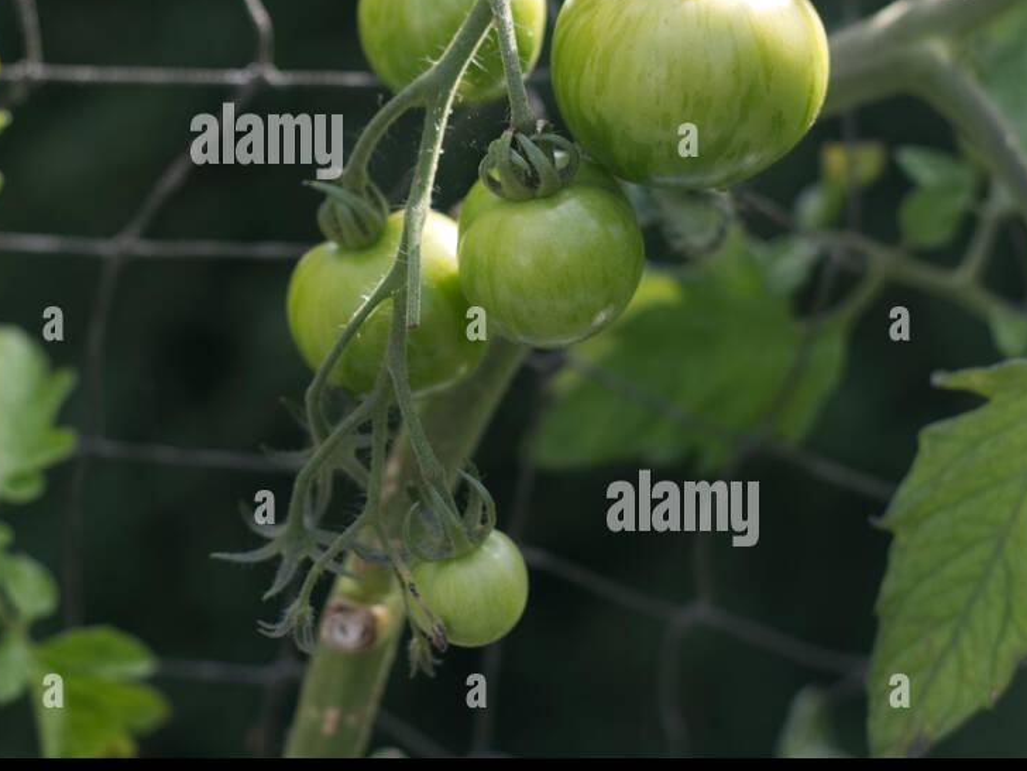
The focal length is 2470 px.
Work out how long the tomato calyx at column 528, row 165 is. approx. 2.1 cm
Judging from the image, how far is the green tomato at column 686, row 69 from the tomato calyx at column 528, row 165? approx. 3.7 cm
